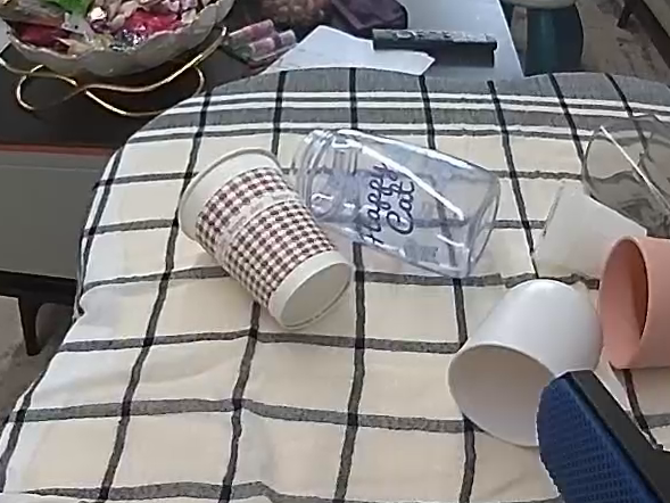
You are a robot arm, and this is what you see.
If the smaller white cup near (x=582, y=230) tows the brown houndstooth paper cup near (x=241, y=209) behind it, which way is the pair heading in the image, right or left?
Right.
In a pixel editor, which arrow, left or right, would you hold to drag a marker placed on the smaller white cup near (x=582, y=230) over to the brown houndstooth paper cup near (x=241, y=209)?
Left.
